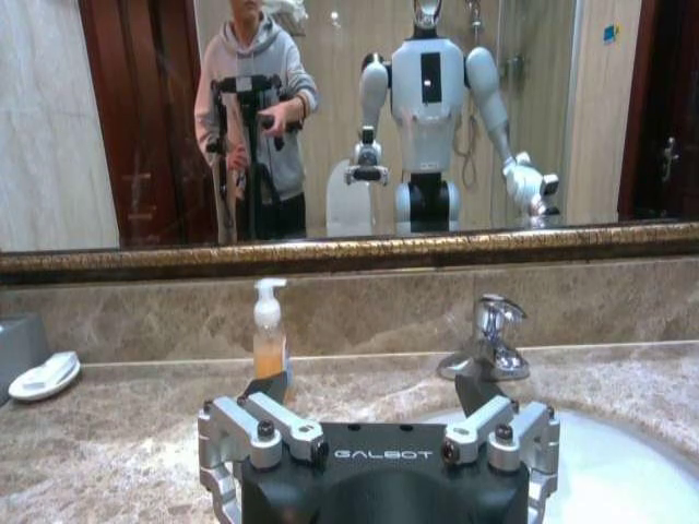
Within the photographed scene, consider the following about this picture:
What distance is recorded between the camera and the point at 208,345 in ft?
1.689

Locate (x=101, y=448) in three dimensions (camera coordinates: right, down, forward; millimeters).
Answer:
(-280, 152, 386)

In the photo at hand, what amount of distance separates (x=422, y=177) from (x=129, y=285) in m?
0.744

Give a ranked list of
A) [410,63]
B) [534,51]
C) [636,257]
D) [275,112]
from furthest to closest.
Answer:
1. [534,51]
2. [275,112]
3. [410,63]
4. [636,257]

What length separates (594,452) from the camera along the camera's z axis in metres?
0.387

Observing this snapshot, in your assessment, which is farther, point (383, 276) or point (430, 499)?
point (383, 276)

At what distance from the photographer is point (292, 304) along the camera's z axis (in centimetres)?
50.0

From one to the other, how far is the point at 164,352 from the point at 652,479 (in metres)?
0.606

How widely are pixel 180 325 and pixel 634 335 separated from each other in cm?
64.0

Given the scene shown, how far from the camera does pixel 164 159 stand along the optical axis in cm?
141.9

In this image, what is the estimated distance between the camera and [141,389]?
0.472 metres

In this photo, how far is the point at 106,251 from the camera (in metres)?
0.501

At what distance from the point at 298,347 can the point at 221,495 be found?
1.247ft

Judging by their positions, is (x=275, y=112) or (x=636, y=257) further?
(x=275, y=112)

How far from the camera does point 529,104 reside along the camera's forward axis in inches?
77.84

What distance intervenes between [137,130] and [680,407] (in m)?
1.665

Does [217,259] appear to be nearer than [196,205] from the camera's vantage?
Yes

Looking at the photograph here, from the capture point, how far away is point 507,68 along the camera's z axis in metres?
2.048

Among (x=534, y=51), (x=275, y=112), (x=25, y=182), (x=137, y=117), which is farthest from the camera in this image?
(x=534, y=51)

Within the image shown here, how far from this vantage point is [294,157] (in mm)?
1219

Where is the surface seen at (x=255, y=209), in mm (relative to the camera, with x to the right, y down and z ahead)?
(-348, -146, 1228)

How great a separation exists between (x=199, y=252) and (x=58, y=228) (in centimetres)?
52.6

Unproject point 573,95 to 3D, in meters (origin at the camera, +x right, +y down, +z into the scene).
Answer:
(1.004, -0.581, 1.606)
